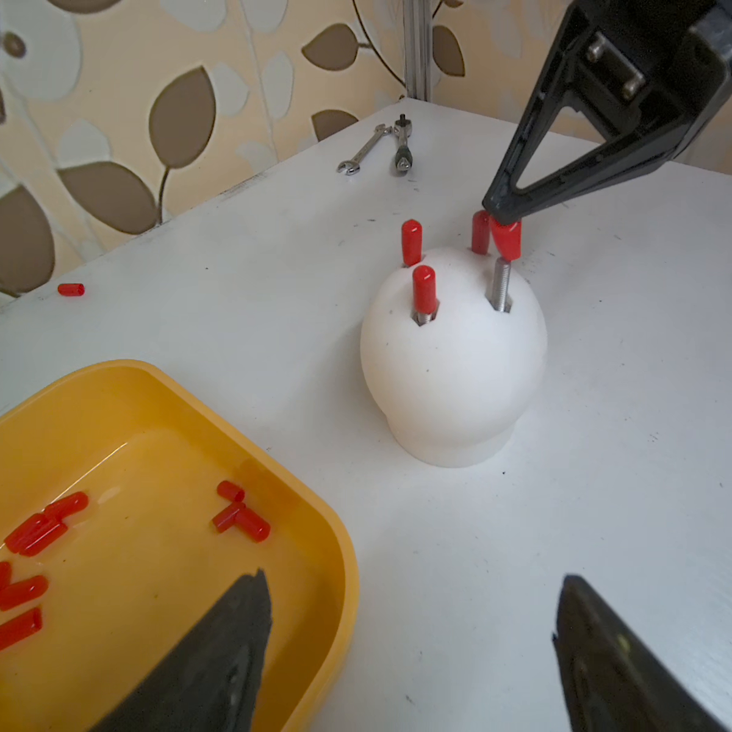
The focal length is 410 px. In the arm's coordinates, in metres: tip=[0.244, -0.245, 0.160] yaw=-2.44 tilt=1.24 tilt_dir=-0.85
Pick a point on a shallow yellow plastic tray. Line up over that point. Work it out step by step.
Shallow yellow plastic tray: at (144, 508)
Where the gripper would land: (426, 699)
Offset right in the picture ≈ -0.184 m
Offset up in the picture ≈ 0.094 m
Picture right, in the arm's axes = (cos(yaw), sin(yaw)) = (cos(-2.44), sin(-2.44)) = (-0.764, -0.645)
Picture up, in the arm's axes = (-sin(yaw), cos(yaw)) = (0.645, -0.764)
Move = offset right × picture right + offset up × picture up = -0.184 × (-0.764, -0.645) + 0.094 × (0.645, -0.764) = (0.201, 0.047) m
Goal = tip + move = (0.244, -0.245) + (0.201, 0.047) = (0.445, -0.198) m
Length of the move = √(0.201² + 0.047²) = 0.206 m
Already lined up (within 0.02 m)? 0.206 ≥ 0.02, so no
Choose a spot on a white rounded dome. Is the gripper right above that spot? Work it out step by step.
White rounded dome: at (451, 381)
Where the gripper would land: (426, 699)
Offset right in the picture ≈ 0.018 m
Offset up in the picture ≈ 0.113 m
Picture right, in the arm's axes = (cos(yaw), sin(yaw)) = (cos(-2.44), sin(-2.44)) = (-0.764, -0.645)
Picture up, in the arm's axes = (-sin(yaw), cos(yaw)) = (0.645, -0.764)
Move = offset right × picture right + offset up × picture up = 0.018 × (-0.764, -0.645) + 0.113 × (0.645, -0.764) = (0.059, -0.098) m
Goal = tip + move = (0.244, -0.245) + (0.059, -0.098) = (0.303, -0.343) m
Length of the move = √(0.059² + (-0.098)²) = 0.114 m
Lined up (within 0.02 m)? 0.114 ≥ 0.02, so no
